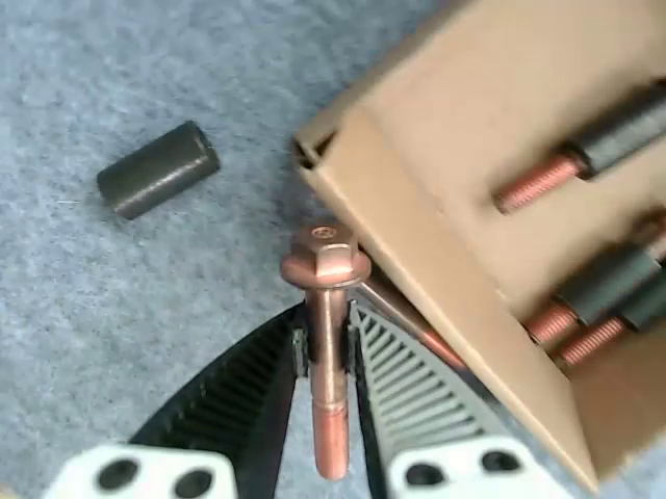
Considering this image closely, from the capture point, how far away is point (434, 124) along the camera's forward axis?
162 mm

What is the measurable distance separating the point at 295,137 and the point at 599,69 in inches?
4.28

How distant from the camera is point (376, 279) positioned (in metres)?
0.172

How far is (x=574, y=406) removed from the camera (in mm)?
184

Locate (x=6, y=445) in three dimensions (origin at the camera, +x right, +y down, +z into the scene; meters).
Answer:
(-0.126, 0.076, 0.180)

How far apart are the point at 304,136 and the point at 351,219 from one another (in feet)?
0.112

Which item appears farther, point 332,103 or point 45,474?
point 45,474

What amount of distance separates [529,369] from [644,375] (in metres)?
0.049

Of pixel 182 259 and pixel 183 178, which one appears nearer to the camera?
pixel 183 178

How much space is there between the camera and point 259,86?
15.3cm

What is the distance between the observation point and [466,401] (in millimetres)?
91

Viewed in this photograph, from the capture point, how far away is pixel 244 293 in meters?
0.175

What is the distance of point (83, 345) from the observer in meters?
0.172

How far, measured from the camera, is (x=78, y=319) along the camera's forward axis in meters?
0.169

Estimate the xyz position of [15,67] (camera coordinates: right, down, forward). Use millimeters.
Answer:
(-96, -55, 141)

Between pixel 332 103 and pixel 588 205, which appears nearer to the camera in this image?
pixel 332 103

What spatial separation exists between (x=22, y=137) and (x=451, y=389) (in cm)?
14.7

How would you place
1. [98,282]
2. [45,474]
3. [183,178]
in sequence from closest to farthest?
[183,178]
[98,282]
[45,474]

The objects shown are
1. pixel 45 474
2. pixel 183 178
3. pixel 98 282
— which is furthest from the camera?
pixel 45 474

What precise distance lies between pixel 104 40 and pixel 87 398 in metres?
0.128

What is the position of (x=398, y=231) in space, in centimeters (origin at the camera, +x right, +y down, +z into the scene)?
(1.8, -0.5, 12.9)

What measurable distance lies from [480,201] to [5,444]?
0.203 metres

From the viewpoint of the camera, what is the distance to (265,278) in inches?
6.86
